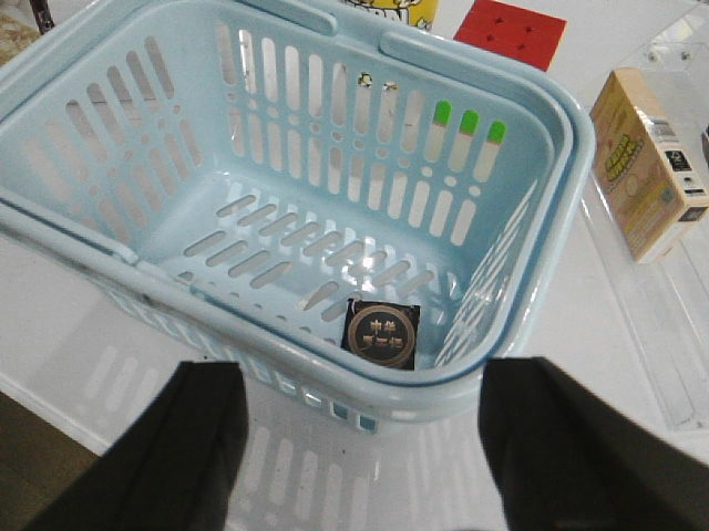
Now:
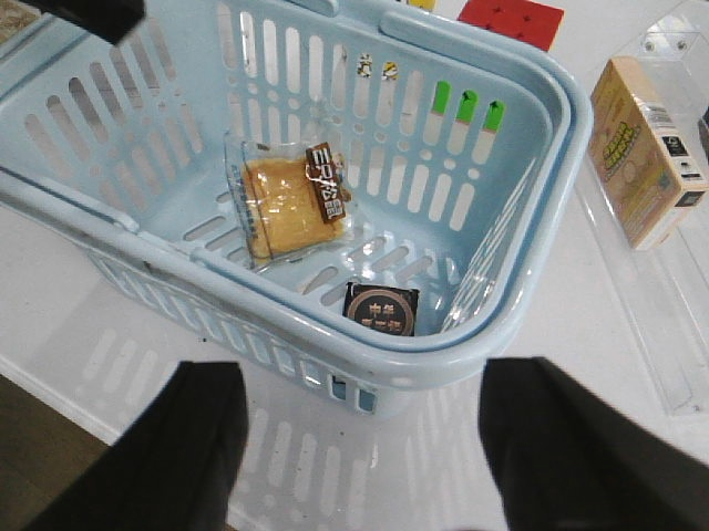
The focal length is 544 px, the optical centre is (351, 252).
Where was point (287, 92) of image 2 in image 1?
[287, 109]
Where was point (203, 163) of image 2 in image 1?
[203, 177]
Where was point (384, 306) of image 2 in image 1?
[385, 323]
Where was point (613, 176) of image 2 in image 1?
[615, 188]
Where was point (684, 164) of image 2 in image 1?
[687, 179]
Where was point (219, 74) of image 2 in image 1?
[219, 90]
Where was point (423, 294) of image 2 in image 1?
[425, 310]
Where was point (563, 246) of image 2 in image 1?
[565, 259]
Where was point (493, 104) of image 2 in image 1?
[494, 124]
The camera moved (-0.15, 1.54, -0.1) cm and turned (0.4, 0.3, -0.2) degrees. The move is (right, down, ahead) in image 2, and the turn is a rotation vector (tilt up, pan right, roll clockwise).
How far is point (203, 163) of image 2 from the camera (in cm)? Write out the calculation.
Same point in image 1: (203, 177)
Lens distortion: small
With the camera's turn undone = (203, 177) rotated by (-0.4, -0.3, 0.2) degrees = (200, 180)
Parallax in y = 180 − 163 = 17 px
Pixels from centre = 180 − 252 = -72 px
Depth = (focal length × move down − pixels from centre × move ahead) / parallax = (544 × 1.54 − (-72) × (-0.1)) / 17 = (837.76 − 7.2) / 17 = 830.56 / 17 = 48.9 cm
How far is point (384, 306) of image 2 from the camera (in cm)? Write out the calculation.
Same point in image 1: (385, 323)
Lens distortion: small
With the camera's turn undone = (385, 323) rotated by (-0.4, -0.3, 0.2) degrees = (382, 327)
Parallax in y = 327 − 306 = 21 px
Pixels from centre = 327 − 252 = 75 px
Depth = (focal length × move down − pixels from centre × move ahead) / parallax = (544 × 1.54 − 75 × (-0.1)) / 21 = (837.76 − (-7.5)) / 21 = 845.26 / 21 = 40.3 cm
